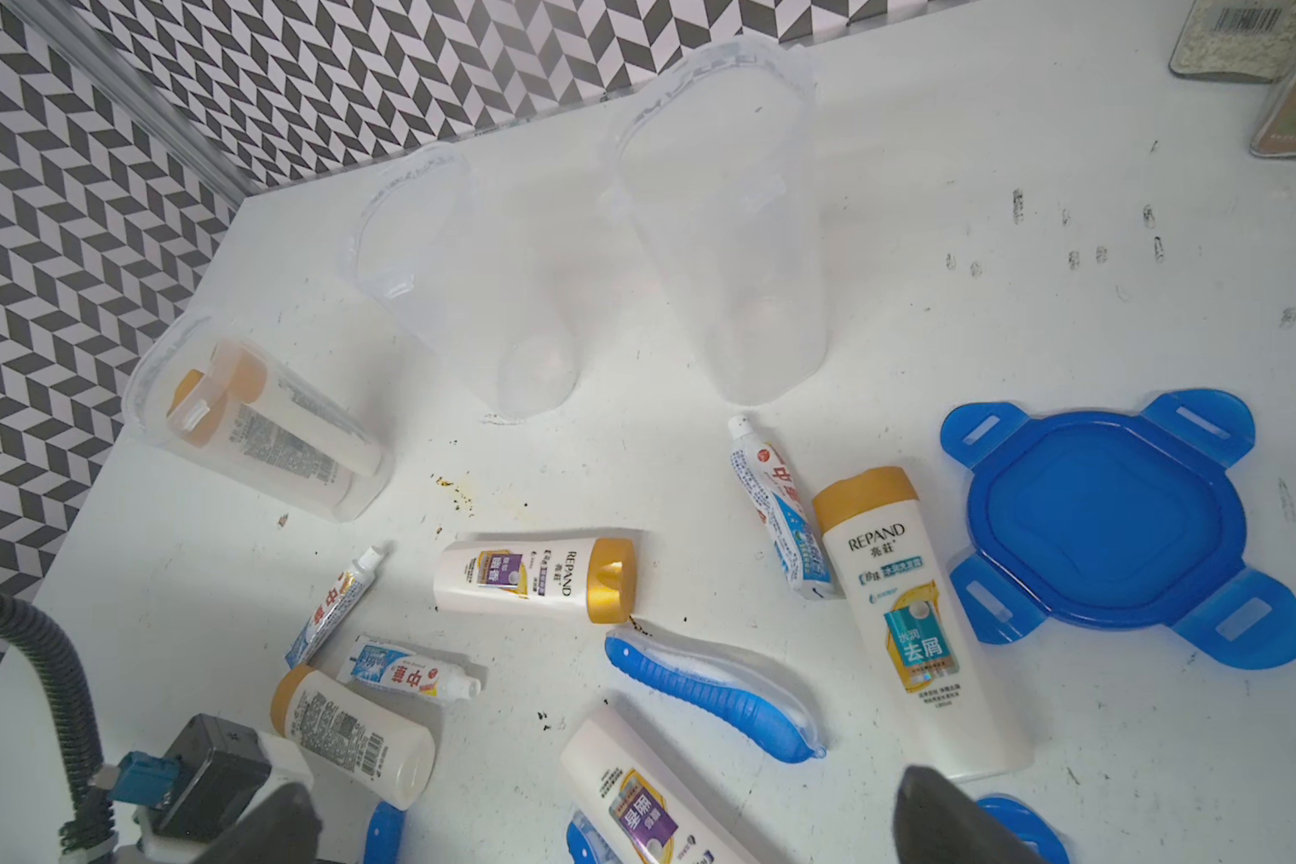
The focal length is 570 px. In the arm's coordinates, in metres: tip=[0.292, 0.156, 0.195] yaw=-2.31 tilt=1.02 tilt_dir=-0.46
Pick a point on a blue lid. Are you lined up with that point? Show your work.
Blue lid: pixel (1108, 525)
Going straight down, the gripper lands at: (747, 813)
Error right in the image ≈ 0.153 m
Error up in the image ≈ 0.095 m
Image right, in the arm's axes = (cos(yaw), sin(yaw)) = (cos(-2.31), sin(-2.31)) = (-0.674, -0.739)
Image up, in the arm's axes = (-sin(yaw), cos(yaw)) = (0.739, -0.674)
Move = error right · image right + error up · image up = 0.153 · (-0.674, -0.739) + 0.095 · (0.739, -0.674) = (-0.033, -0.177) m
Goal = tip + move = (0.292, 0.156) + (-0.033, -0.177) = (0.259, -0.021) m
Length of the move = √((-0.033)² + (-0.177)²) = 0.180 m
Lined up (within 0.02 m)? 0.180 ≥ 0.02, so no
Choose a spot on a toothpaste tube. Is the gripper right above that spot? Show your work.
Toothpaste tube: pixel (762, 468)
Going straight down, the gripper lands at: (747, 813)
Error right in the image ≈ 0.029 m
Error up in the image ≈ 0.142 m
Image right, in the arm's axes = (cos(yaw), sin(yaw)) = (cos(-2.31), sin(-2.31)) = (-0.674, -0.739)
Image up, in the arm's axes = (-sin(yaw), cos(yaw)) = (0.739, -0.674)
Move = error right · image right + error up · image up = 0.029 · (-0.674, -0.739) + 0.142 · (0.739, -0.674) = (0.085, -0.117) m
Goal = tip + move = (0.292, 0.156) + (0.085, -0.117) = (0.377, 0.039) m
Length of the move = √(0.085² + (-0.117)²) = 0.145 m
Lined up (within 0.02 m)? 0.145 ≥ 0.02, so no
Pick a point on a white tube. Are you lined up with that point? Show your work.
White tube: pixel (382, 666)
Going straight down, the gripper lands at: (747, 813)
Error right in the image ≈ -0.196 m
Error up in the image ≈ 0.069 m
Image right, in the arm's axes = (cos(yaw), sin(yaw)) = (cos(-2.31), sin(-2.31)) = (-0.674, -0.739)
Image up, in the arm's axes = (-sin(yaw), cos(yaw)) = (0.739, -0.674)
Move = error right · image right + error up · image up = -0.196 · (-0.674, -0.739) + 0.069 · (0.739, -0.674) = (0.183, 0.098) m
Goal = tip + move = (0.292, 0.156) + (0.183, 0.098) = (0.475, 0.254) m
Length of the move = √(0.183² + 0.098²) = 0.208 m
Lined up (within 0.02 m)? 0.208 ≥ 0.02, so no
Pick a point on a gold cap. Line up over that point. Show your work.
Gold cap: pixel (881, 486)
Going straight down, the gripper lands at: (747, 813)
Error right in the image ≈ 0.076 m
Error up in the image ≈ 0.118 m
Image right, in the arm's axes = (cos(yaw), sin(yaw)) = (cos(-2.31), sin(-2.31)) = (-0.674, -0.739)
Image up, in the arm's axes = (-sin(yaw), cos(yaw)) = (0.739, -0.674)
Move = error right · image right + error up · image up = 0.076 · (-0.674, -0.739) + 0.118 · (0.739, -0.674) = (0.036, -0.136) m
Goal = tip + move = (0.292, 0.156) + (0.036, -0.136) = (0.328, 0.020) m
Length of the move = √(0.036² + (-0.136)²) = 0.141 m
Lined up before the move (within 0.02 m)? 0.141 ≥ 0.02, so no
